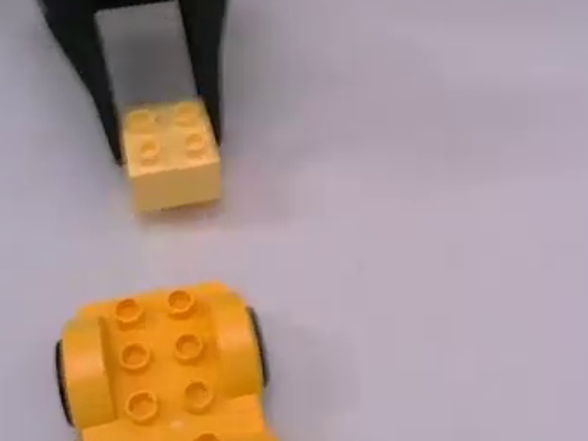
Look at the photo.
**Question:** Does the width of the paler yellow block at pixel <168, 146> exceed 0.6 inches? Return a boolean.
**Answer:** True

**Question:** I'd like the distance from the camera to the paler yellow block at pixel <168, 146>. Answer in inches. Roughly is fine. Don't use digits.
**Answer:** Ten inches.

